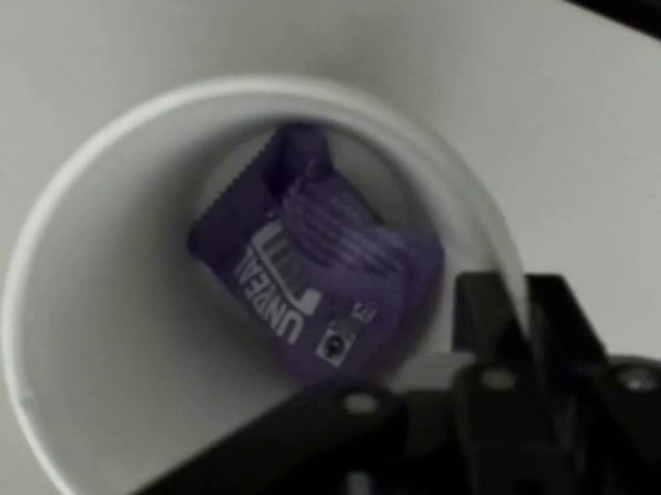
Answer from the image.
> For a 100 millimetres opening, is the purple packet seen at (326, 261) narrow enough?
yes
